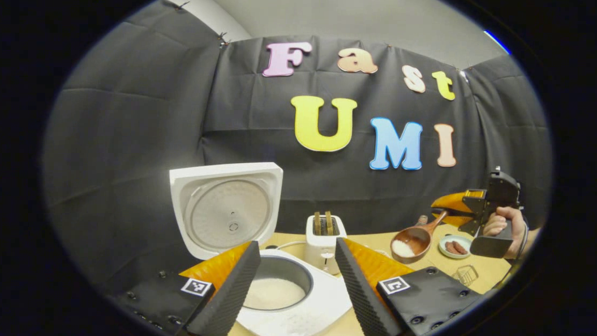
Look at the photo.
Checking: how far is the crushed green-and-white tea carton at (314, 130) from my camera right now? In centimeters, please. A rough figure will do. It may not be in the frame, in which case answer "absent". absent
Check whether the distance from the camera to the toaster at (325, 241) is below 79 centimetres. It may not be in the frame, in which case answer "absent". yes
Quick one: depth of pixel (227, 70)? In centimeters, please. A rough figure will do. 87 centimetres
